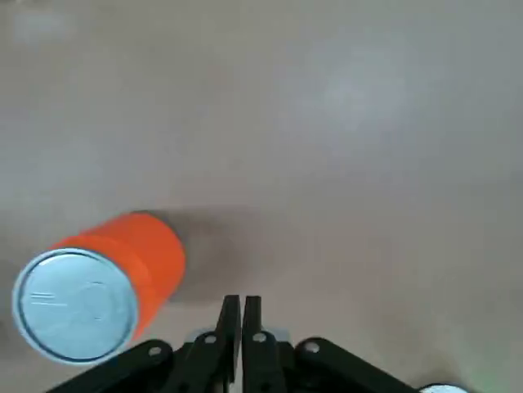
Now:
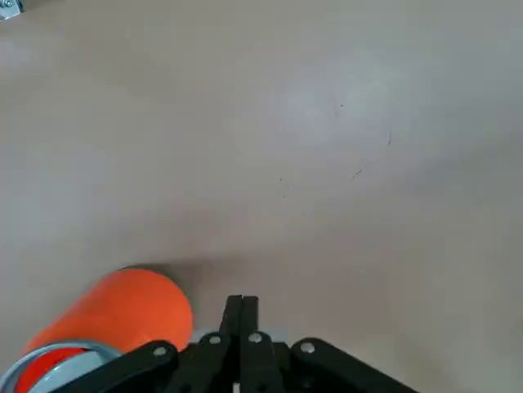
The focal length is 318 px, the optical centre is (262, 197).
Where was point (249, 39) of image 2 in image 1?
[255, 11]
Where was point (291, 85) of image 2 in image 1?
[291, 54]
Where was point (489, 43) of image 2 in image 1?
[487, 18]
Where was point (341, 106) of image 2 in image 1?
[337, 75]
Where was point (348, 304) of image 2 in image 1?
[334, 261]
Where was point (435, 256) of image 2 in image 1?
[421, 223]
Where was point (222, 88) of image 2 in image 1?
[229, 55]
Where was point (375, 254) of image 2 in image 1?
[362, 216]
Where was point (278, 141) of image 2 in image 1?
[276, 105]
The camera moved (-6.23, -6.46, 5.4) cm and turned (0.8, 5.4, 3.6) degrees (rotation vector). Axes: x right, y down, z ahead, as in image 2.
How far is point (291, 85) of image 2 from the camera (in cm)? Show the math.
In image 1: (291, 54)
Lens distortion: small
Without the rotation = (291, 54) rotated by (-0.8, -5.4, -3.6) degrees = (252, 59)
Disparity in x = 252 − 291 = -39 px
Pixels from centre = 252 − 262 = -10 px
Depth = (focal length × move right − pixels from centre × move ahead) / disparity = (318 × (-6.23) − (-10) × 5.4) / (-39) = (-1981.14 − (-54)) / (-39) = -1927.14 / (-39) = 49.4 cm
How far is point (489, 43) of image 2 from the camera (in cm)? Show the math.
In image 1: (487, 18)
Lens distortion: small
Without the rotation = (487, 18) rotated by (-0.8, -5.4, -3.6) degrees = (433, 22)
Disparity in x = 433 − 489 = -56 px
Pixels from centre = 433 − 262 = 171 px
Depth = (focal length × move right − pixels from centre × move ahead) / disparity = (318 × (-6.23) − 171 × 5.4) / (-56) = (-1981.14 − 923.4) / (-56) = -2904.54 / (-56) = 51.9 cm
